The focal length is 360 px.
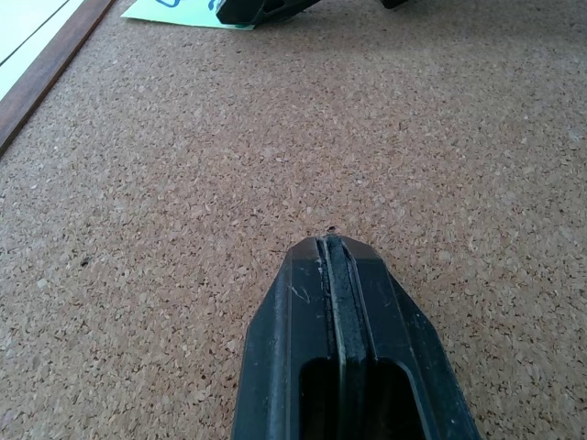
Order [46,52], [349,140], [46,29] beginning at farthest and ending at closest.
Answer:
[46,29], [46,52], [349,140]

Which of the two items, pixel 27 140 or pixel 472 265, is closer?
pixel 472 265

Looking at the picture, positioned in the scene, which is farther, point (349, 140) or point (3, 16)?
point (3, 16)

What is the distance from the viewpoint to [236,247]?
113 mm

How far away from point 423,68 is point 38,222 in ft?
0.532

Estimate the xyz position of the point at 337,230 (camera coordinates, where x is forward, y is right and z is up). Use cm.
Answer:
(11.3, 1.3, -0.3)

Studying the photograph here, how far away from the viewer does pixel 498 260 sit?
0.338ft

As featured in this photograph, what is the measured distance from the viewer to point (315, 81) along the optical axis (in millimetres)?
154

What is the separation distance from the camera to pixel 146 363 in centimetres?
9.5

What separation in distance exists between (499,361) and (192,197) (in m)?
0.103

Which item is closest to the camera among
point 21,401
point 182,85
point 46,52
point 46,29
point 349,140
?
point 21,401

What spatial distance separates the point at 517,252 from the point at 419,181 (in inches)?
1.44

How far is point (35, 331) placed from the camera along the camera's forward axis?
0.339 feet

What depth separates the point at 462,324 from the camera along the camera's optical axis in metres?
0.094

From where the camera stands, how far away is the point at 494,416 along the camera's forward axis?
3.24 inches

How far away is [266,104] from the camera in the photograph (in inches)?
5.84

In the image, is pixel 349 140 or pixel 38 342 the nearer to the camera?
pixel 38 342

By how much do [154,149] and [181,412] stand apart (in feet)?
0.311

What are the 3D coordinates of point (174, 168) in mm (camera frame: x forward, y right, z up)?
(133, -44, 20)

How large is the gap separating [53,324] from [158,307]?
3.1 cm

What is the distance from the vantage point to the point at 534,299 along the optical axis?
0.316 ft

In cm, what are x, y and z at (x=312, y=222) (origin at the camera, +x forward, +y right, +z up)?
(11.5, 0.6, 0.0)

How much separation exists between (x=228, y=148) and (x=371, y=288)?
8.7 cm
